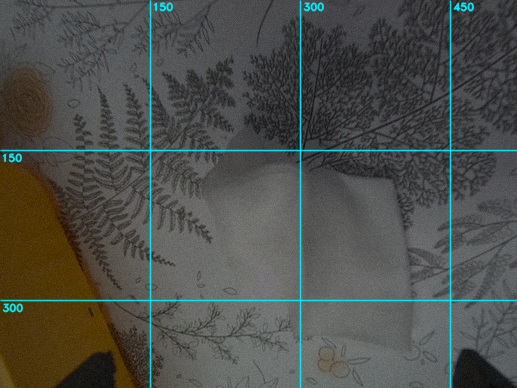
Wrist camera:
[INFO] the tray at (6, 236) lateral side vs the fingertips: left
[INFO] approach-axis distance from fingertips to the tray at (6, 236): 8 centimeters
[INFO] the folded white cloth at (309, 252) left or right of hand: right
